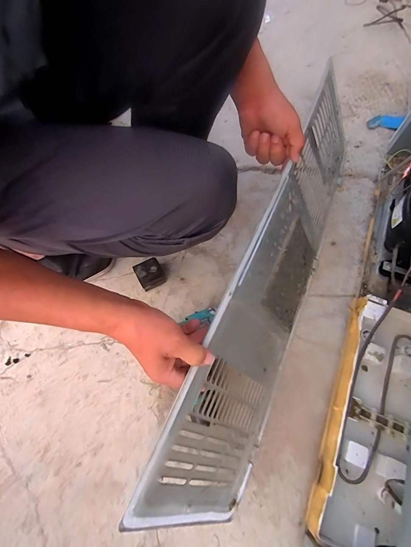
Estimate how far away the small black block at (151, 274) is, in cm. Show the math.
Edge pixels: (143, 261), (156, 287)
Physical span ≈ 6.2 cm
Span in the image = sqrt((156 - 143)^2 + (287 - 261)^2) = 29 px
Focal length ≈ 280 px
Depth = focal length * physical span / span in the image = 280 * 6.2 / 29 = 59.9 cm
